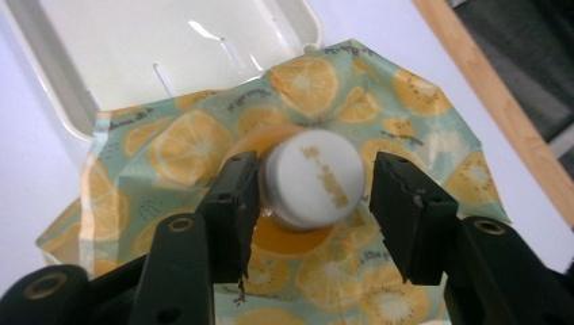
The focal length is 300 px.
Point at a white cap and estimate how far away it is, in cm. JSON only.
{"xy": [313, 165], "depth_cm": 10.2}
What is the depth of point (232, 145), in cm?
17.2
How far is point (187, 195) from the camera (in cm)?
18.6
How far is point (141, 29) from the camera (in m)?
0.25
